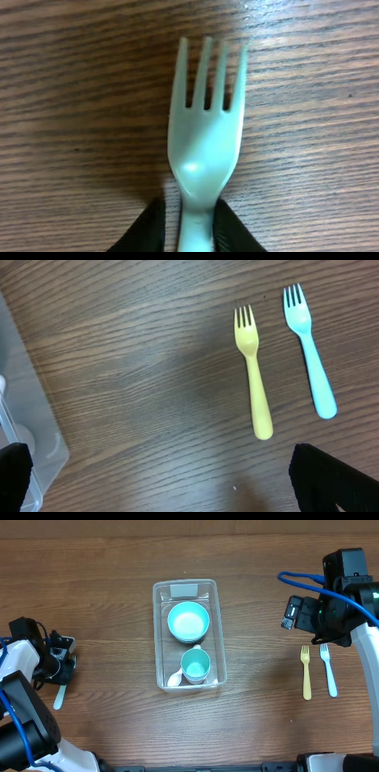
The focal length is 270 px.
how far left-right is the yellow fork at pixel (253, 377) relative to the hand right 11.0 centimeters
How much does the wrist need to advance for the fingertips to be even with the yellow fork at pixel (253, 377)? approximately 20.5 centimeters
